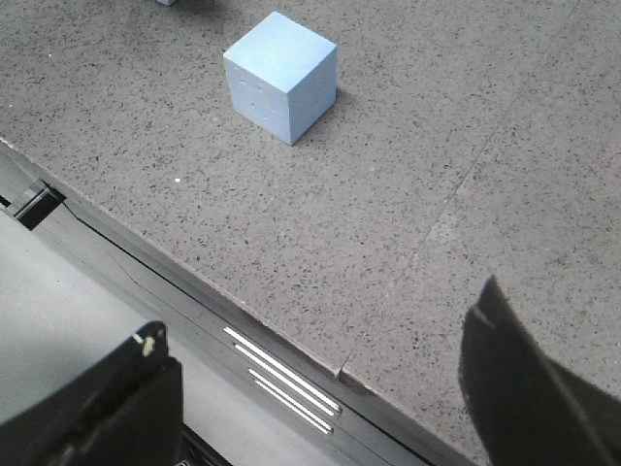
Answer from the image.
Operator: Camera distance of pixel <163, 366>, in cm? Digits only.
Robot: 10.5
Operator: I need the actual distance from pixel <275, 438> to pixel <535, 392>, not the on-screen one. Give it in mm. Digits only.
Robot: 1073
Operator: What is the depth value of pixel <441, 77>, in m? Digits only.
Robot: 0.408
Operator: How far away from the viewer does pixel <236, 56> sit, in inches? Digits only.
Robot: 13.3
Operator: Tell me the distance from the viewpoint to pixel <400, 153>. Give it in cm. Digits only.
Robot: 37.1
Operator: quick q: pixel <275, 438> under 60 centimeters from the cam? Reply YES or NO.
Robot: NO
